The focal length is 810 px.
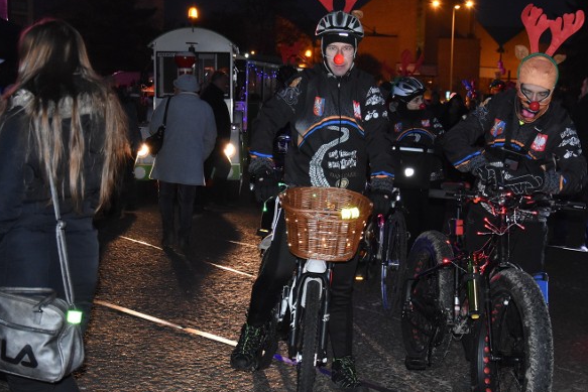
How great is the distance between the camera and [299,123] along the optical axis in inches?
198

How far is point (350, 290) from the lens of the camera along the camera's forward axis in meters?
5.00

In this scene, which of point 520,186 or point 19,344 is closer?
point 19,344

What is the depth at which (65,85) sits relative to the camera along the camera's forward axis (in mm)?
3468

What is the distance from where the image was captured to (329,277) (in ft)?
15.5

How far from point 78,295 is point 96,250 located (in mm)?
216

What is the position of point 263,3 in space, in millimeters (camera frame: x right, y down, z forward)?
(-2437, -15620, 65917)

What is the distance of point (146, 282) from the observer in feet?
26.0

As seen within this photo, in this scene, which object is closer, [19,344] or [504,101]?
[19,344]

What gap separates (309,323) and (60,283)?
1.41m

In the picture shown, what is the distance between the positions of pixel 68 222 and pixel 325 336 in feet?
5.49

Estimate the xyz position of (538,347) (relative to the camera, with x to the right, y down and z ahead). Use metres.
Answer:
(1.22, 0.76, 3.99)

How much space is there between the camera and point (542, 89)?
4.91 meters

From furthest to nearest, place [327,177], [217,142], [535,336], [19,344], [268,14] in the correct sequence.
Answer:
[268,14]
[217,142]
[327,177]
[535,336]
[19,344]

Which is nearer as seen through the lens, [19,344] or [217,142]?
[19,344]

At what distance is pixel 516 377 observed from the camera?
417cm

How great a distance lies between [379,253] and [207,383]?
2.78 meters

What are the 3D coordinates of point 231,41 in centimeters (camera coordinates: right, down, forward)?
(-148, -367, 1938)

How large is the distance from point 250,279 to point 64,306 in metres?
4.86

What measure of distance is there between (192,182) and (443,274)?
4845mm

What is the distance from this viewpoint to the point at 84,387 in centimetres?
513

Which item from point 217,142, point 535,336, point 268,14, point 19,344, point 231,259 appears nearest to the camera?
point 19,344

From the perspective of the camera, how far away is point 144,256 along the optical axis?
359 inches
